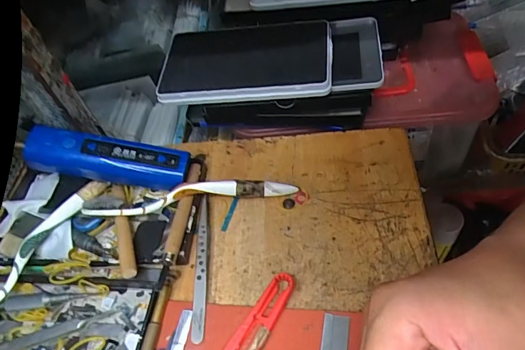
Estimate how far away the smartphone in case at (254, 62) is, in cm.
43.0
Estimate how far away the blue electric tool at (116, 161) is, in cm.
34.6
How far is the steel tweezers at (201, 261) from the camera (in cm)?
32.2
